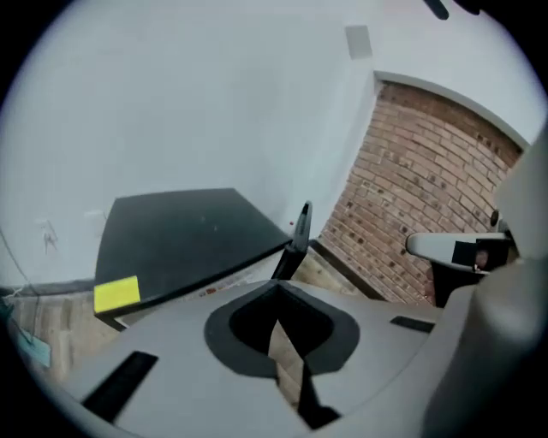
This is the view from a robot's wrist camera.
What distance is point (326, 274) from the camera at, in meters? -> around 0.901 m
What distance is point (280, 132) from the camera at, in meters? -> around 0.505 m
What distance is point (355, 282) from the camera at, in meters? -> around 0.845 m
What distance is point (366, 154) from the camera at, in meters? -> around 0.702 m
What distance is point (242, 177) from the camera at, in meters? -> around 0.526 m
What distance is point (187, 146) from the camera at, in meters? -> around 0.333 m
